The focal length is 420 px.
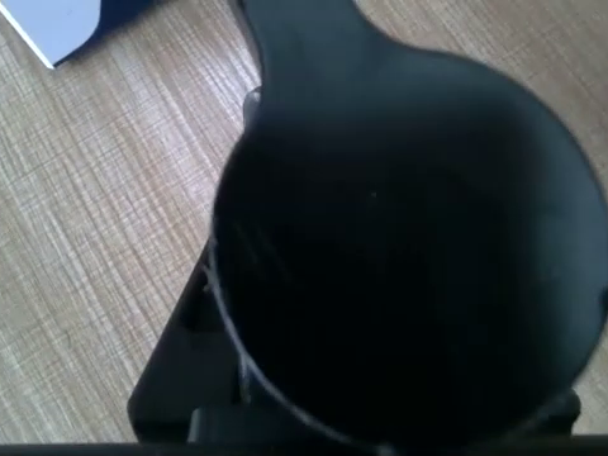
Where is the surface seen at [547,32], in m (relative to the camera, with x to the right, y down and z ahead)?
(0.106, -0.085, 0.183)

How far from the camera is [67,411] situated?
0.15 m

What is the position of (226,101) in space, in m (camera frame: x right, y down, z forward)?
(-0.033, -0.054, 0.174)

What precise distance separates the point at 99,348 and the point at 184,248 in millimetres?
51

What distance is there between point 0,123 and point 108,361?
111 millimetres

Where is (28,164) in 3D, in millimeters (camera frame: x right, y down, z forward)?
(-116, -27, 167)

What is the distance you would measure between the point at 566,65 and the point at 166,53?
6.79 inches

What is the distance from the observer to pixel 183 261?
0.538 feet

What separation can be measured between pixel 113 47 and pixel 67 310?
11.4 cm

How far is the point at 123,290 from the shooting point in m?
0.16

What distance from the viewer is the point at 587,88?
17.9cm

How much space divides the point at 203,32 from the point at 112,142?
0.06m

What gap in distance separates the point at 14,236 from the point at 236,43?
0.406 feet

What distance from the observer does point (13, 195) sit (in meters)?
0.17

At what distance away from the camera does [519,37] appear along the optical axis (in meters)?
0.18

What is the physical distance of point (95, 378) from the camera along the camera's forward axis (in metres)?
0.16

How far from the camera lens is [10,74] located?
0.17 m

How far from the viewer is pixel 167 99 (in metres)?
0.17
